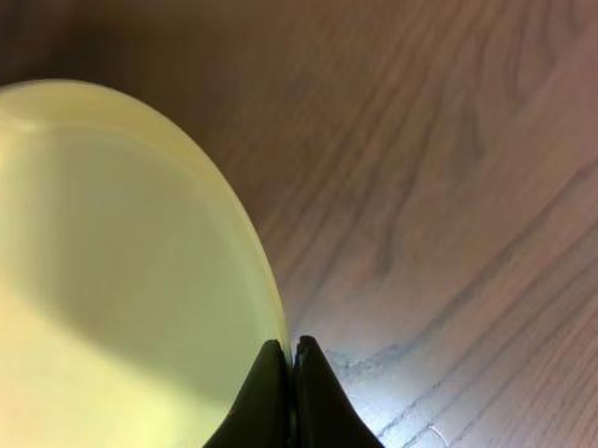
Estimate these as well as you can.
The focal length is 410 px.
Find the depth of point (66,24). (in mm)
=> 165 mm
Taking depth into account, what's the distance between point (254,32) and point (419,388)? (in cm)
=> 18.4 cm
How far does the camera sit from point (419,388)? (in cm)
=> 19.8 cm
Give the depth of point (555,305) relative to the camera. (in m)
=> 0.213 m
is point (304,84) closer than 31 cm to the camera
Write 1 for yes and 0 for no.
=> 1
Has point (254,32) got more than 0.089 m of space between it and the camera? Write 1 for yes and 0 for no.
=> 1
